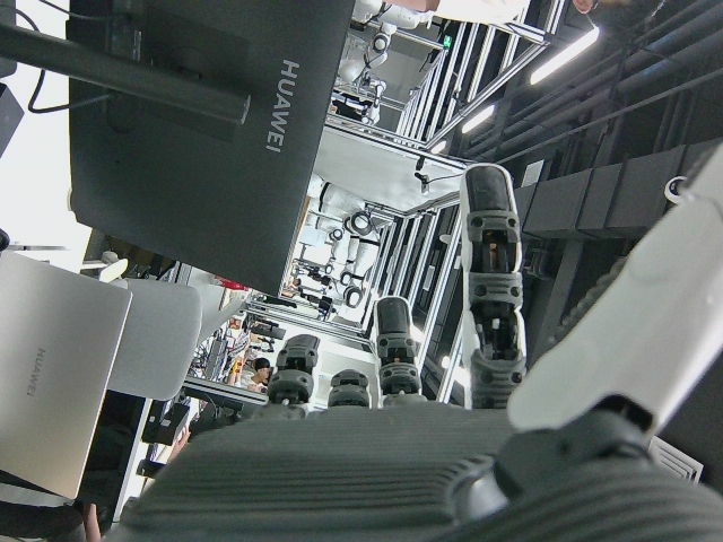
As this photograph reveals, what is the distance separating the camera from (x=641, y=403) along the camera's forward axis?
7.2 centimetres

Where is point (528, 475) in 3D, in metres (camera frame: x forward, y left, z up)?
(0.071, -0.022, -0.027)

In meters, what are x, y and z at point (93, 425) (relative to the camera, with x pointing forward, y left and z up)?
(0.762, 0.394, -0.219)

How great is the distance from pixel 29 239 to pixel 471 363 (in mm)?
835

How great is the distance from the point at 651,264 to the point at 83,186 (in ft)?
2.622

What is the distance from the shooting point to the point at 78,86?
65.2 cm

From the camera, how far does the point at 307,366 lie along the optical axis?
21.3cm

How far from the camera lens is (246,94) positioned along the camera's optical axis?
562 millimetres

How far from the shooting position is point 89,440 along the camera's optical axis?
2.506 ft

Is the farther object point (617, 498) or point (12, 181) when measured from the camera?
point (12, 181)

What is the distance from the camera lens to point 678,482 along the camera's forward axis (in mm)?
65

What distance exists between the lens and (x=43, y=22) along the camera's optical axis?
0.616m

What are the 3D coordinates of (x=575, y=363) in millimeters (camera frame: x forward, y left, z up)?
(79, -32, -13)

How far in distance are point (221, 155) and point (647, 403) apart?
2.102ft

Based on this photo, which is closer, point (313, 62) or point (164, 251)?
point (313, 62)

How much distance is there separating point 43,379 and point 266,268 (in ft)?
1.201

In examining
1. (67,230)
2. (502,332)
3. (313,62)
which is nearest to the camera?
(502,332)

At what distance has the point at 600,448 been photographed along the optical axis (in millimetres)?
68

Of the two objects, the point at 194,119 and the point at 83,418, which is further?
the point at 83,418

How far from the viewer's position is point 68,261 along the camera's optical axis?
970 millimetres

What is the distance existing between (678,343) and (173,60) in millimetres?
647

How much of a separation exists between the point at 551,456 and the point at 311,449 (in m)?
0.039

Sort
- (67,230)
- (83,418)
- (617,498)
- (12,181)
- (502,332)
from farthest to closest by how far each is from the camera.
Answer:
(67,230) → (83,418) → (12,181) → (502,332) → (617,498)
